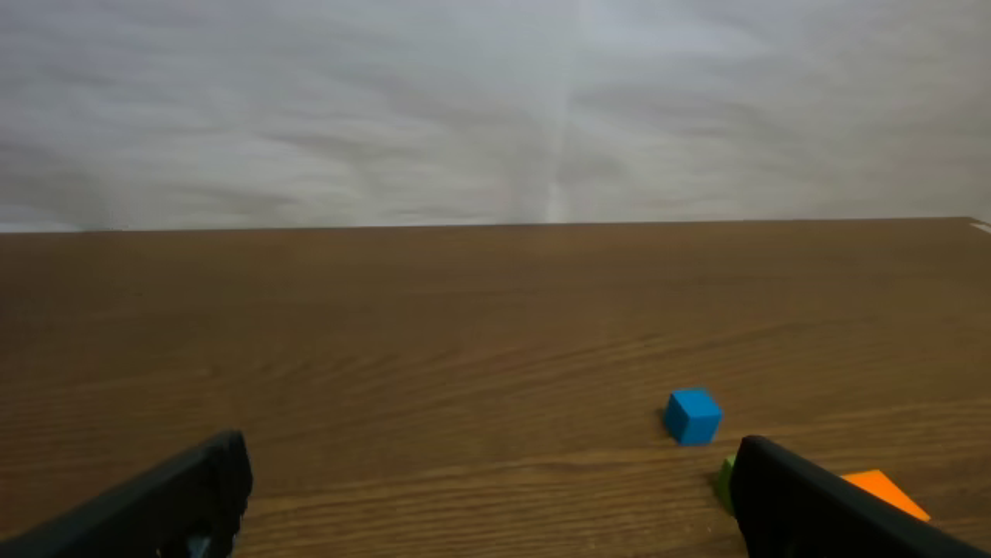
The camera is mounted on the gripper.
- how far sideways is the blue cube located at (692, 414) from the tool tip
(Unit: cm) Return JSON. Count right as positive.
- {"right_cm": 12.8}
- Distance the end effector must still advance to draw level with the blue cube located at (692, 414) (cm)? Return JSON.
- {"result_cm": 20.0}
